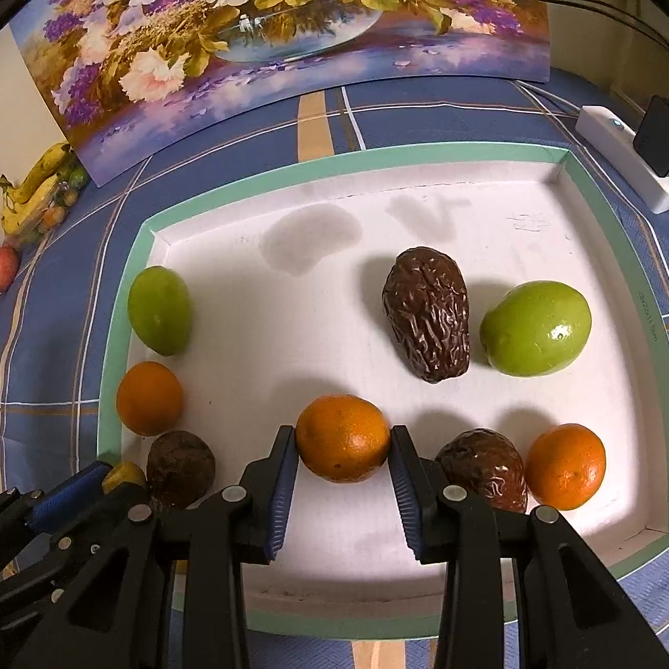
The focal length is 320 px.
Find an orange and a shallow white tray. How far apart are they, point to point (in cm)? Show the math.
Orange: at (342, 433), depth ~ 10.5 cm
Shallow white tray: at (285, 256), depth ~ 17.3 cm
Offset in the image plane ~ 8.8 cm
Depth offset = 17.3 - 10.5 = 6.8 cm
Distance = sqrt(offset in the image plane**2 + depth offset**2) = sqrt(8.8**2 + 6.8**2) = 11.1 cm
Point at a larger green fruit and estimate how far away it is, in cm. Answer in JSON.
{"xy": [537, 331], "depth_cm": 10.2}
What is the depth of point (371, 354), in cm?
14.6
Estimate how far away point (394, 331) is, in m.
0.135
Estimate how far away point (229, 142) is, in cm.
23.5
